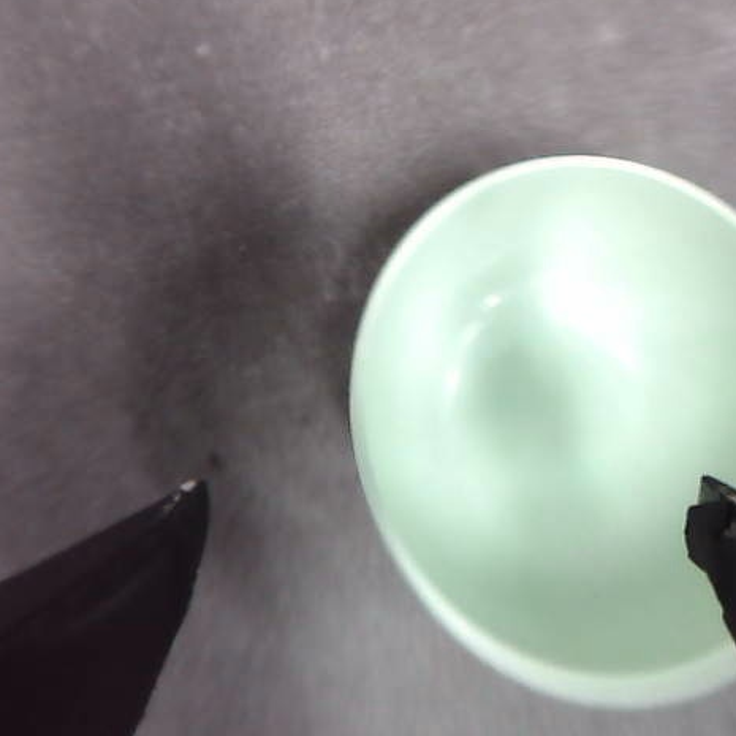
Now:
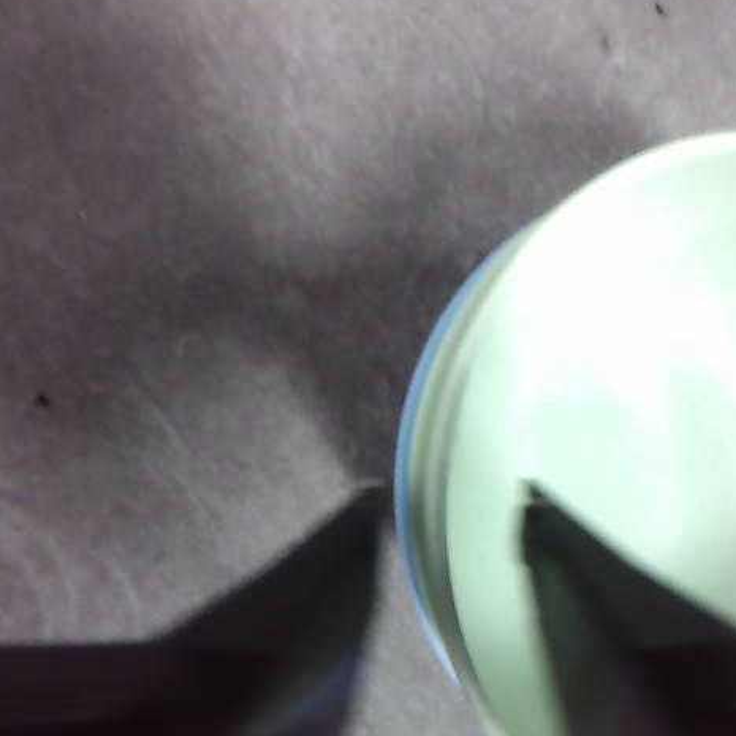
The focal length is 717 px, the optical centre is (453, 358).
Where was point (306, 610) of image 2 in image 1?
on the gripper
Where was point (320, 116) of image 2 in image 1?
out of view
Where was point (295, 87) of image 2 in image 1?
out of view
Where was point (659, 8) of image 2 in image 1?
out of view
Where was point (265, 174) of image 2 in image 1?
out of view
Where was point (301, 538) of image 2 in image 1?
on the gripper
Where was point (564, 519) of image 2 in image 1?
on the gripper
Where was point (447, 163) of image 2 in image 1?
out of view
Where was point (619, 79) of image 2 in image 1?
out of view
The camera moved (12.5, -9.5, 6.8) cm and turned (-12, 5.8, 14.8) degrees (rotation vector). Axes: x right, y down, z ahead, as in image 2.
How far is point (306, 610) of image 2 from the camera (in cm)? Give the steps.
Match in image 1: it moves with the camera, so can't triangulate
Depth by eye ≈ 9.8 cm
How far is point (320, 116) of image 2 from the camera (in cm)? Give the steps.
Match in image 1: out of view, so can't triangulate
Depth by eye ≈ 20.6 cm
